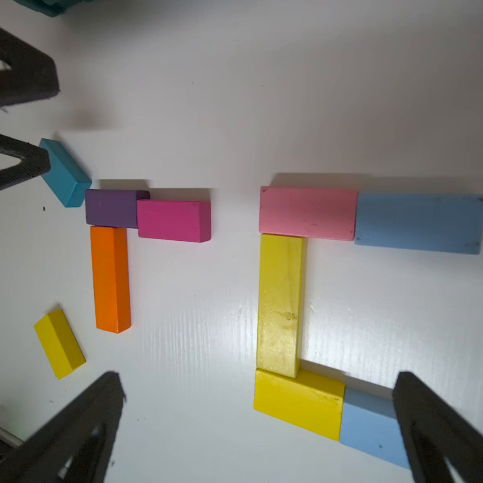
How far should the fingers shift up or down, in the wrist frame, to be in line with the magenta block seen at <168, 220> (millimetres)? Tell me briefly.

10mm up in the tool frame.

Which way should you move, and how far in each direction, so you point directly at the purple block seen at <112, 210> (millimetres)? Tell me briefly.

Shift it 116mm to the left and 9mm up.

Up or down, and how much, to bring the fingers in line with the yellow rectangular block seen at <305, 399> in the wrist camera picture (millimetres)? Tell me briefly.

Moving 80mm down aligns it.

Estimate how much forward motion is left before the fingertips come level with the orange block seen at <107, 238>. Measure in millimetres. Tell me briefly.

Something like 143mm.

